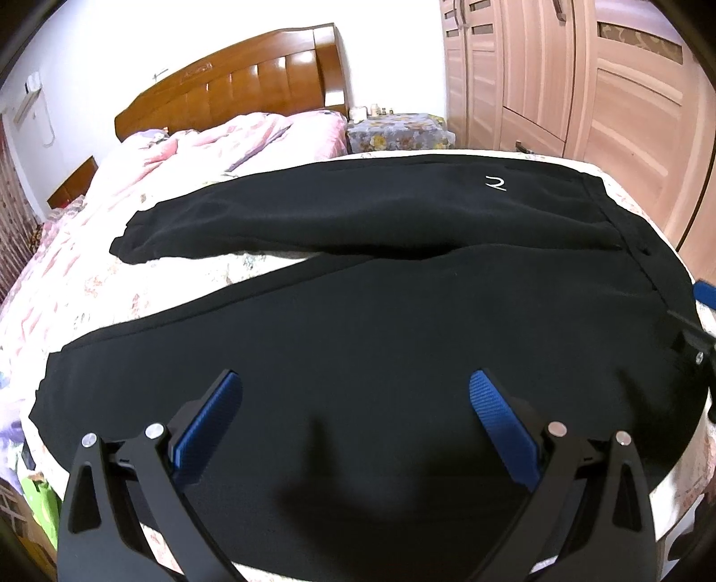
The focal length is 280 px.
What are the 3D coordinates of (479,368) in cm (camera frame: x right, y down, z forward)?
(7.8, 4.6, 15.9)

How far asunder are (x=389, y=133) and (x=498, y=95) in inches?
24.00

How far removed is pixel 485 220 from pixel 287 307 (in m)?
0.188

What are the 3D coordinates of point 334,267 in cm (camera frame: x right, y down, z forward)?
(-1.9, -2.3, 23.7)

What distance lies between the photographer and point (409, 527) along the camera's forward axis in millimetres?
104

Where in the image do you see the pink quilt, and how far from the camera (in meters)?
(215, 143), 0.946 meters

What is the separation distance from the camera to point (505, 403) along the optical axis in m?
0.081

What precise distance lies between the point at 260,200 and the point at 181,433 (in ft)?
1.027

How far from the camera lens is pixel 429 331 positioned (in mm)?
183

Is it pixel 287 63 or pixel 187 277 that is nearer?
pixel 187 277

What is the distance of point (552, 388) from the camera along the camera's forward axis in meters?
0.136

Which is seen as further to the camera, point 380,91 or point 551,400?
point 380,91

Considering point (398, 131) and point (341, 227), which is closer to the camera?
point (341, 227)

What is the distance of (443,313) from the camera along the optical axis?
0.622ft

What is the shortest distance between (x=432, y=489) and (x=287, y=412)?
0.099 metres

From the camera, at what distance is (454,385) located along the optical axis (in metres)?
0.156

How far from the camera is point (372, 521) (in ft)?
0.359

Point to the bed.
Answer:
(112, 291)

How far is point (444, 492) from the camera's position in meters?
0.115
